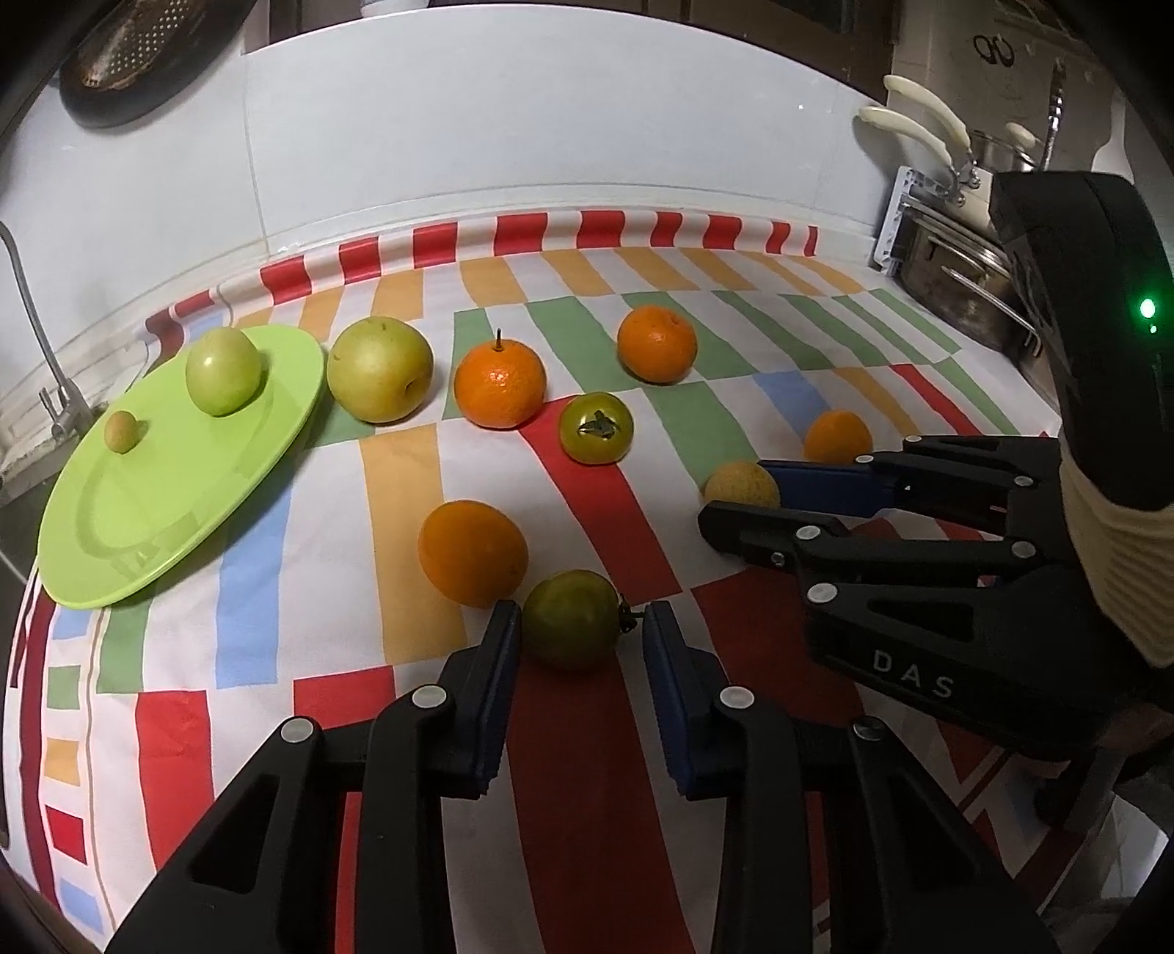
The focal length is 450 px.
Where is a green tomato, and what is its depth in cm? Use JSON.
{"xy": [573, 617], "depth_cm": 11.4}
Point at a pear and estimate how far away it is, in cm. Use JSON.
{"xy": [379, 368], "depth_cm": 17.0}
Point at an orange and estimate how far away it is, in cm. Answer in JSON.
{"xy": [471, 552], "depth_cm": 12.7}
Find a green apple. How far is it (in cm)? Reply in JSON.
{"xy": [222, 371], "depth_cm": 17.6}
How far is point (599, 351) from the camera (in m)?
0.244
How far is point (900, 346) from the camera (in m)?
0.300
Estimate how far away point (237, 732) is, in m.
0.099
